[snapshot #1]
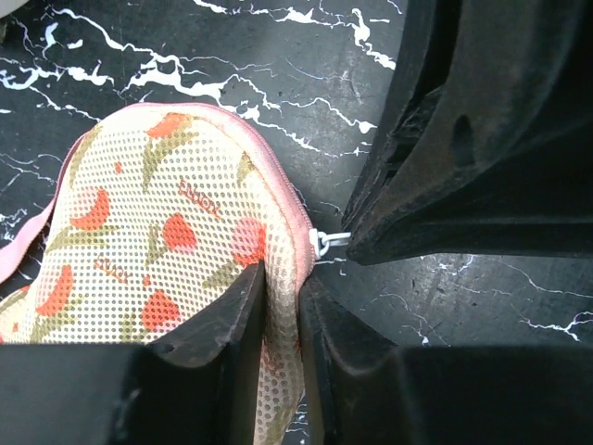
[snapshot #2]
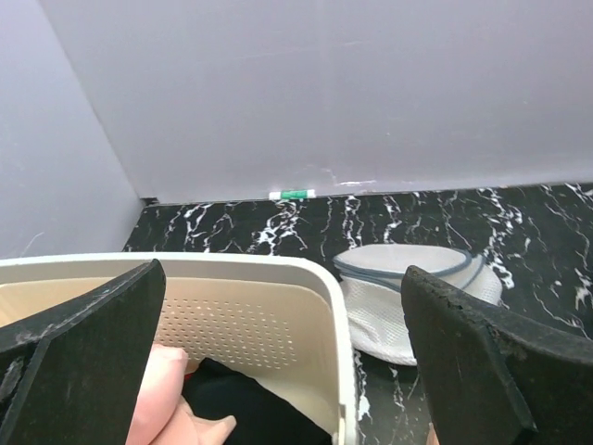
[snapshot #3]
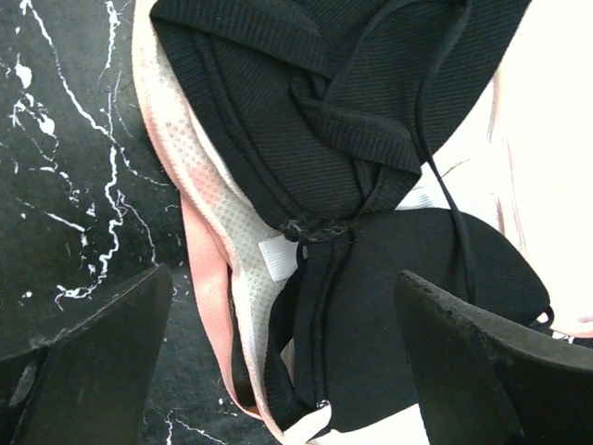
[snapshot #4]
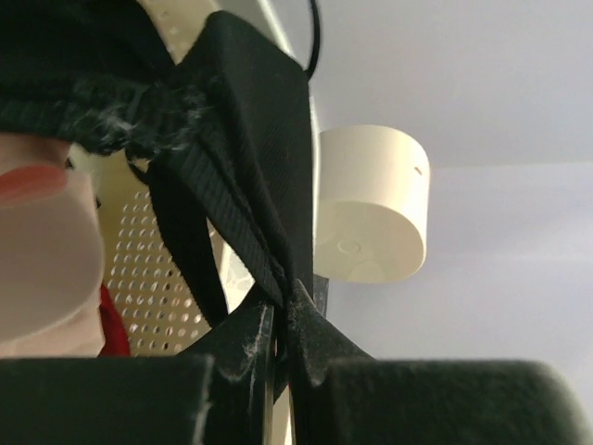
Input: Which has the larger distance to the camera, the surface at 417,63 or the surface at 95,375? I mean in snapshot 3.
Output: the surface at 417,63
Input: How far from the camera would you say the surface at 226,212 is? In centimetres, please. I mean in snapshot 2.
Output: approximately 68.5 cm
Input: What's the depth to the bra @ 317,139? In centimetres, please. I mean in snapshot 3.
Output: approximately 17.6 cm
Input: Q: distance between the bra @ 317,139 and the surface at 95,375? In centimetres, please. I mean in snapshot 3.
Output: approximately 12.5 cm
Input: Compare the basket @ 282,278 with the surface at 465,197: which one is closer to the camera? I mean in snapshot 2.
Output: the basket @ 282,278
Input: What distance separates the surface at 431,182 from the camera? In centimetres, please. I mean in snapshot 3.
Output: approximately 20.6 cm
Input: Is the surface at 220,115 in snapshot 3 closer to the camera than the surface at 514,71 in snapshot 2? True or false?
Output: true
